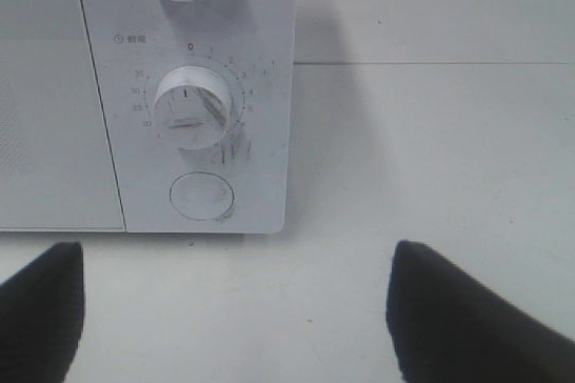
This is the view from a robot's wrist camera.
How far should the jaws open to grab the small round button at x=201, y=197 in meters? 0.035 metres
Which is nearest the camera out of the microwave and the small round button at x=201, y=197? The microwave
